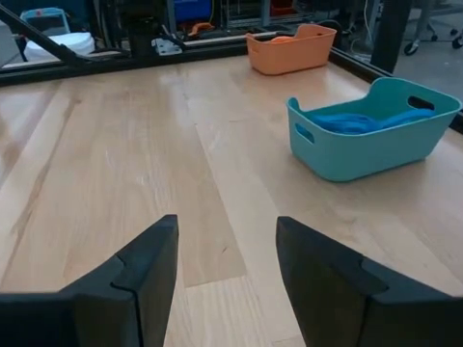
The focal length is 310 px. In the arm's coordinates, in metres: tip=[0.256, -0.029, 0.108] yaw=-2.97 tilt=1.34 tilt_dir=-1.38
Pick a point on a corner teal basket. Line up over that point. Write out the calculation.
Corner teal basket: pixel (344, 157)
Spot straight below the gripper: below the image
Gap right in the image ~ 0.115 m
Gap up in the image ~ 0.166 m
Image right, in the arm's axes = (cos(yaw), sin(yaw)) = (cos(-2.97), sin(-2.97)) = (-0.985, -0.171)
Image up, in the arm's axes = (-sin(yaw), cos(yaw)) = (0.171, -0.985)
Move = gap right * image right + gap up * image up = 0.115 * (-0.985, -0.171) + 0.166 * (0.171, -0.985) = (-0.085, -0.183) m
Target = tip + move = (0.256, -0.029) + (-0.085, -0.183) = (0.171, -0.212) m
Distance to move = sqrt((-0.085)**2 + (-0.183)**2) = 0.202 m
Lined up before moving (within 0.02 m)? 0.202 >= 0.02, so no
